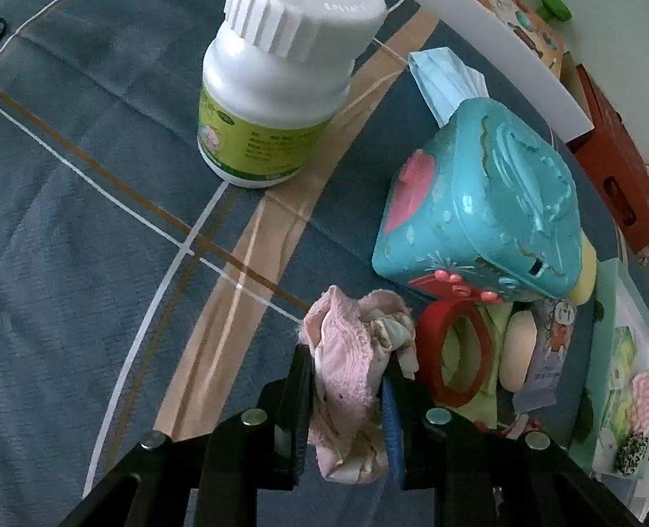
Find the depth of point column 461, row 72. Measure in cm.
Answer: About 19.7 centimeters.
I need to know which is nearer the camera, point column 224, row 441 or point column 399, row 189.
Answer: Point column 224, row 441 is in front.
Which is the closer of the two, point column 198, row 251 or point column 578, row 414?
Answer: The closer one is point column 198, row 251.
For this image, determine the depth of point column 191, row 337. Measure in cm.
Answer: Close to 12.7 centimeters.
